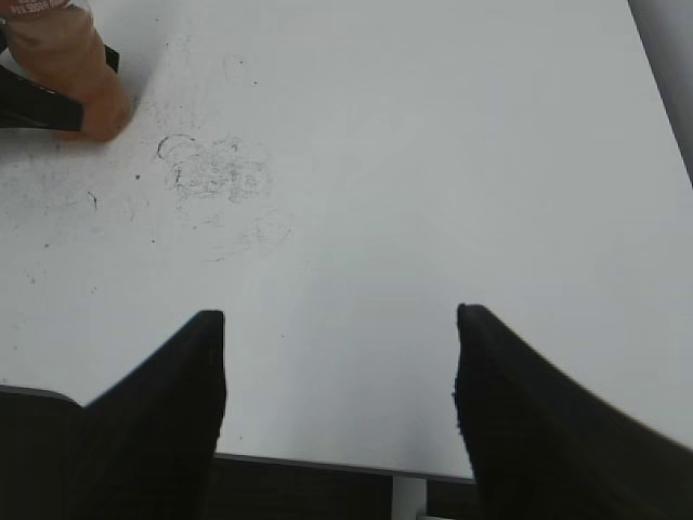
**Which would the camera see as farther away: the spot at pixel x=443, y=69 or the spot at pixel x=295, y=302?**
spot at pixel x=443, y=69

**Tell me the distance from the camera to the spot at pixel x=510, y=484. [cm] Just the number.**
8.9

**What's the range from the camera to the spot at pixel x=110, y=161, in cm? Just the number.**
39.9

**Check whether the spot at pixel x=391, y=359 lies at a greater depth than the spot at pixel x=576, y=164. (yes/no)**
no

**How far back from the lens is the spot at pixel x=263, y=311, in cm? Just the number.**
34.4

